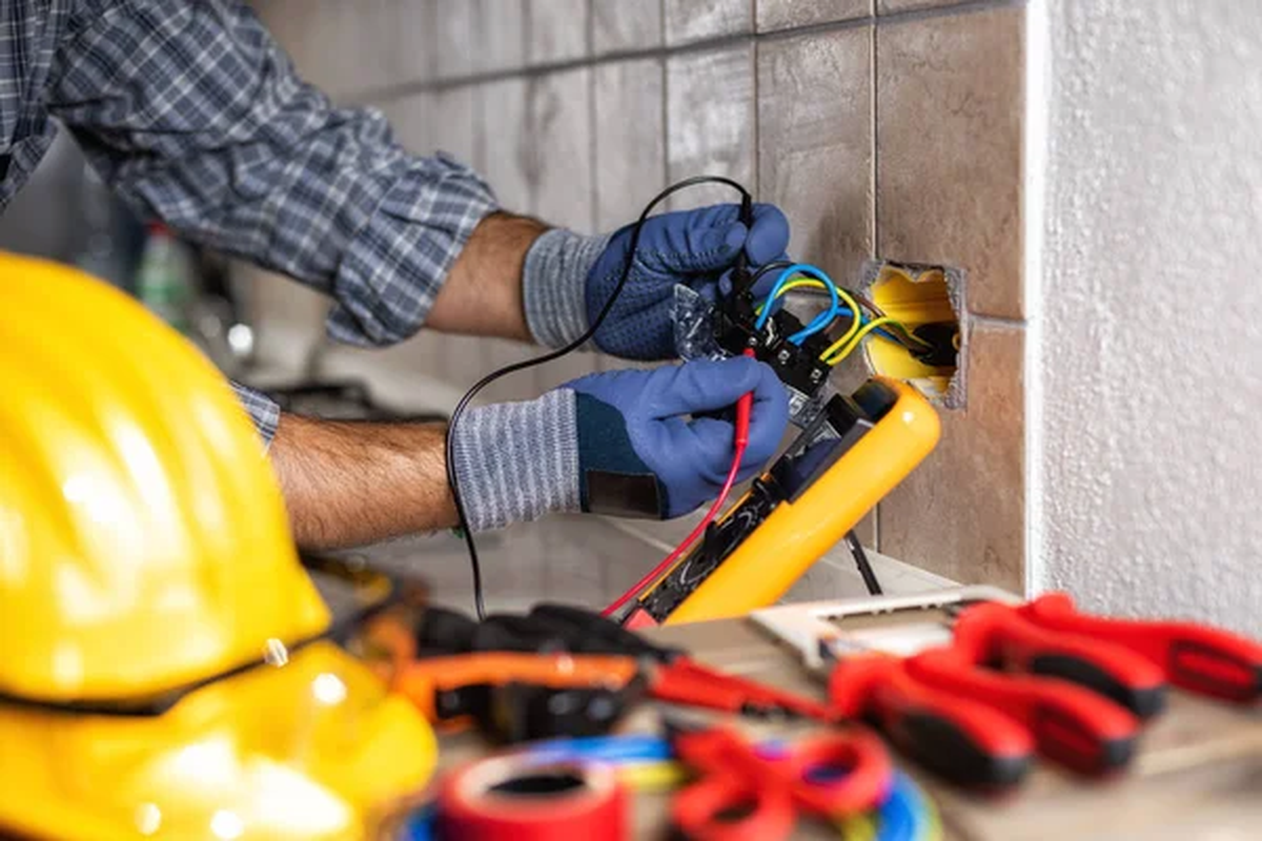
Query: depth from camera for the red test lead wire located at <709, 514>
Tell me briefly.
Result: About 1088 mm from the camera.
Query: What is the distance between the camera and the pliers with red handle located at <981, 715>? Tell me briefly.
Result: About 780 mm.
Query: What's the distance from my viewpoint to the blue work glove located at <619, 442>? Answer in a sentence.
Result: It's roughly 1124 mm from the lens.
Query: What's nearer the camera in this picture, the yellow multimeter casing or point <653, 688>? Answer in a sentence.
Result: The nearer one is point <653, 688>.
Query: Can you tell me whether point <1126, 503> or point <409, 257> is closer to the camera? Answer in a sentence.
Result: It looks like point <1126, 503> is nearer.
